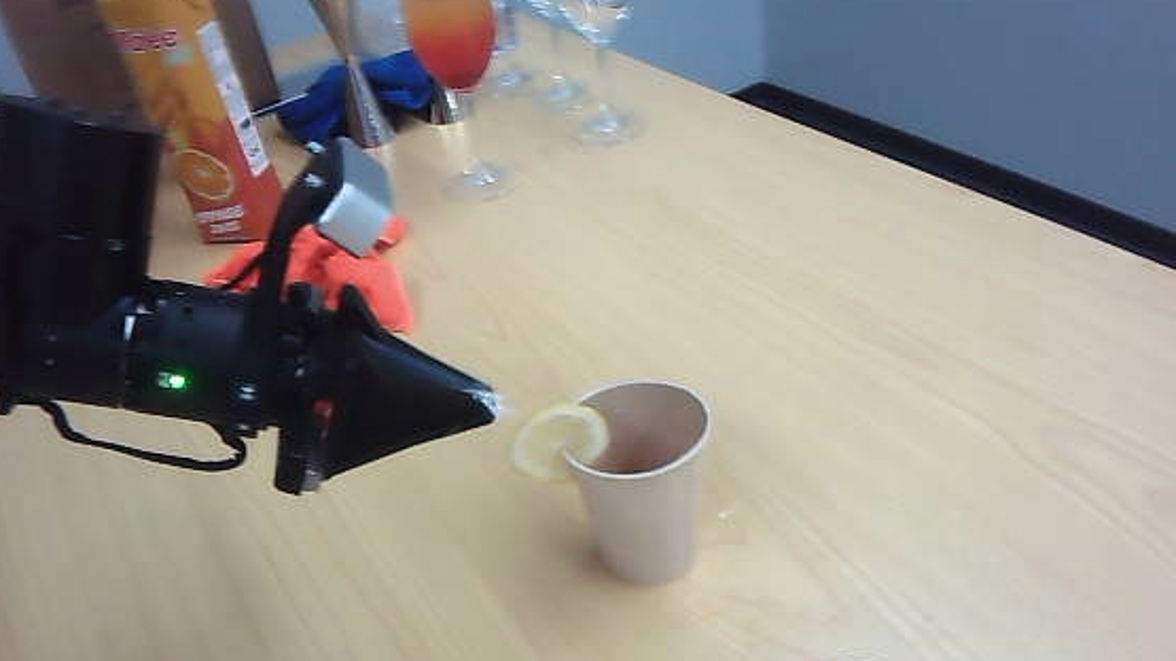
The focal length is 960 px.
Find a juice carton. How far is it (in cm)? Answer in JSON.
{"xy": [174, 66], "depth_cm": 76.2}
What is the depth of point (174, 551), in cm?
59.6
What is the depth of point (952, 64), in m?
2.14
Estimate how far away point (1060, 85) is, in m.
1.94
